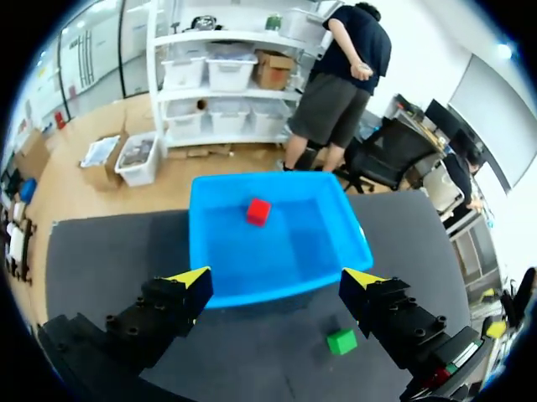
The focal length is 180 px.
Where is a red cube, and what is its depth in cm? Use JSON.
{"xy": [260, 208], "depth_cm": 26.4}
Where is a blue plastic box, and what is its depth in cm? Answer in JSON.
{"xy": [312, 238], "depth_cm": 29.2}
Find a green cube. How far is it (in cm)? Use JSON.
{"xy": [341, 342], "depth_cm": 17.7}
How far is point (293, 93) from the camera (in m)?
1.060
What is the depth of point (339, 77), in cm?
65.6
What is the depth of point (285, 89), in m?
1.085
